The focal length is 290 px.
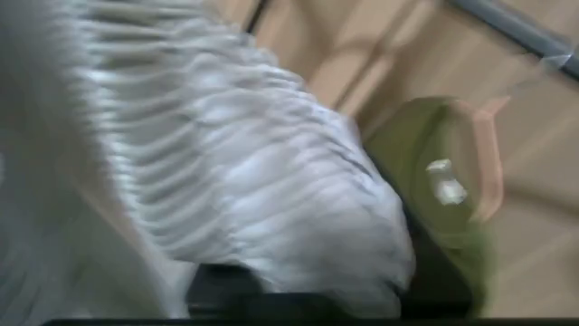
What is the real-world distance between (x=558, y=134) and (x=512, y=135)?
5.3 centimetres

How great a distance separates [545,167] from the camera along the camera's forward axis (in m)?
0.439

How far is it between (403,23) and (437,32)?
2.24 inches

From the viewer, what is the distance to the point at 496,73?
43.6 cm

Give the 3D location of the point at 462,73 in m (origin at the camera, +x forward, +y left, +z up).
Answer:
(0.465, -0.279, 0.147)

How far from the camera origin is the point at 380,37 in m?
0.493

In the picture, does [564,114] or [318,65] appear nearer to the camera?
[564,114]

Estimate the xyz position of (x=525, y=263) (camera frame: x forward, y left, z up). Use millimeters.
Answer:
(496, -404, -165)

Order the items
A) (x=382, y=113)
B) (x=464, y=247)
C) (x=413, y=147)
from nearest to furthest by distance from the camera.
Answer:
(x=464, y=247)
(x=413, y=147)
(x=382, y=113)

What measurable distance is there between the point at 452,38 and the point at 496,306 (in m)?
0.493

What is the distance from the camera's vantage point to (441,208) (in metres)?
0.311

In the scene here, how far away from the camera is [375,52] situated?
1.663ft

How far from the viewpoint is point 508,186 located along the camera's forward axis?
1.563ft

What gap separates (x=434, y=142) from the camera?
0.380 meters

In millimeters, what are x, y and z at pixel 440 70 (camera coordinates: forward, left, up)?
(485, -253, 159)

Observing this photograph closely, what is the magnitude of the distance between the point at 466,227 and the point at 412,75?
13.06 inches

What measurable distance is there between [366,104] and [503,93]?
0.221m

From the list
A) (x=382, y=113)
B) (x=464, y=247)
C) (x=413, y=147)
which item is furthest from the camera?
(x=382, y=113)

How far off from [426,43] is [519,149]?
0.731 ft

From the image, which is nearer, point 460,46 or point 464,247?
point 464,247

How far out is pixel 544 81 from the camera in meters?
0.410

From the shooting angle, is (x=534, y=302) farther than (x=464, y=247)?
Yes

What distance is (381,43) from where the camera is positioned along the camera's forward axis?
49.5 centimetres
